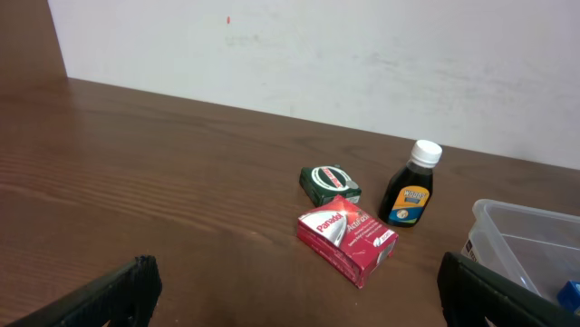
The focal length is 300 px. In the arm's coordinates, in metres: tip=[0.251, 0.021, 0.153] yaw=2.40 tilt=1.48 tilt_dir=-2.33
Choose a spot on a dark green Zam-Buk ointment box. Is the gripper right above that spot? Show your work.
Dark green Zam-Buk ointment box: pixel (327, 183)
Spot straight below the gripper: below the picture
Error right in the picture: about 0.069 m
Error up in the picture: about 0.255 m
Picture right, in the arm's axes = (cos(yaw), sin(yaw)) = (cos(2.40), sin(2.40)) = (-0.737, 0.675)
Picture up, in the arm's axes = (-sin(yaw), cos(yaw)) = (-0.675, -0.737)
Move = error right * picture right + error up * picture up = 0.069 * (-0.737, 0.675) + 0.255 * (-0.675, -0.737) = (-0.223, -0.141) m
Target = tip + move = (0.251, 0.021) + (-0.223, -0.141) = (0.028, -0.120) m
Length of the move = sqrt((-0.223)^2 + (-0.141)^2) = 0.264 m
Lined up (within 0.02 m)? 0.264 >= 0.02, so no
